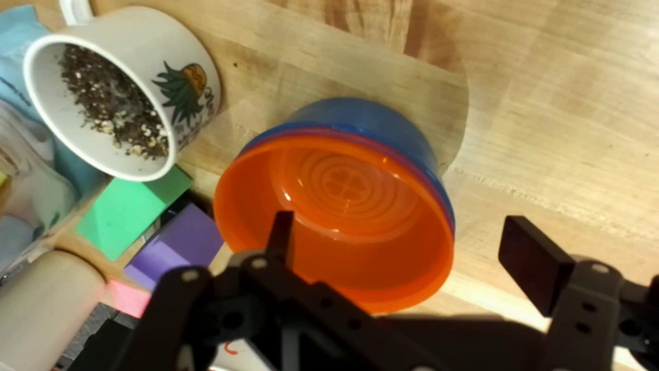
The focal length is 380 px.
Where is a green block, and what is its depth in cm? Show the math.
Location: (131, 202)
Edge pixels: (110, 182), (151, 223)
Span in pixels = √((151 - 110)² + (223 - 182)²) = 58 px
Physical span ≈ 3.9 cm
Depth = focal length × physical span / span in pixels = 380 × 3.9 / 58 = 25.6 cm
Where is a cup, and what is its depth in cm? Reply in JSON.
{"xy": [136, 36], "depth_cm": 18.2}
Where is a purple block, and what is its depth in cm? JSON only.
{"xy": [186, 243], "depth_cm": 26.3}
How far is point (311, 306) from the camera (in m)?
0.087
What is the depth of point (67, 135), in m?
0.216
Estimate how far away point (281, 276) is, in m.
0.107
